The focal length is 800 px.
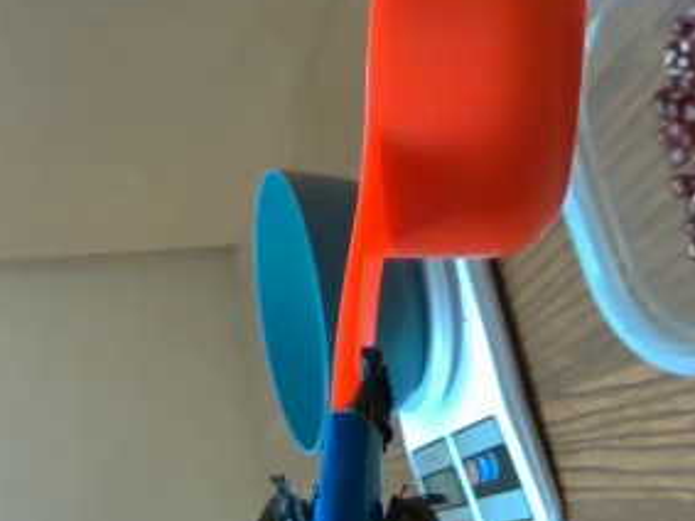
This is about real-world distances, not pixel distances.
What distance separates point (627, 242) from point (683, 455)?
12.8 centimetres

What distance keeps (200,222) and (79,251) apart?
0.190m

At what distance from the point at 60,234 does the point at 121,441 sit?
0.311m

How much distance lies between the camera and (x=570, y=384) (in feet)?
1.241

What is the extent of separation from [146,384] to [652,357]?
1085 mm

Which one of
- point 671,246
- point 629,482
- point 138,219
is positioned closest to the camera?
point 671,246

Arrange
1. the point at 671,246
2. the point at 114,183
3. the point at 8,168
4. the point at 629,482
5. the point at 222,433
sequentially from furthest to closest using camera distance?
the point at 222,433 > the point at 114,183 > the point at 8,168 > the point at 629,482 > the point at 671,246

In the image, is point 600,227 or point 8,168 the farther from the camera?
point 8,168

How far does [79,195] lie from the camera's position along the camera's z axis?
1004 millimetres

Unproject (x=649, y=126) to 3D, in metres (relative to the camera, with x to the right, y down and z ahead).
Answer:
(0.090, -0.040, 0.234)

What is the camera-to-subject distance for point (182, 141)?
90.5 centimetres

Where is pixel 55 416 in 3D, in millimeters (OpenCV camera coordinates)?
(-418, 223, 1160)

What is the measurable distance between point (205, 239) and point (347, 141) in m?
0.626

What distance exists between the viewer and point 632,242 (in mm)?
222

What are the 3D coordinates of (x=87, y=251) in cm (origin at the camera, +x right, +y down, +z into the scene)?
(-38.8, -1.3, 120.9)

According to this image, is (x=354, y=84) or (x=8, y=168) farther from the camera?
(x=8, y=168)

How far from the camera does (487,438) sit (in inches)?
16.65

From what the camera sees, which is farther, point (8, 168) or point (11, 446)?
point (11, 446)

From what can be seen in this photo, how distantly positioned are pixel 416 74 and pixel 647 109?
0.151m

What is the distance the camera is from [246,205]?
3.750 feet

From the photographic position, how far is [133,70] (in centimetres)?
73.8

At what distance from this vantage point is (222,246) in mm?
1296

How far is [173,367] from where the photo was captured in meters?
1.225
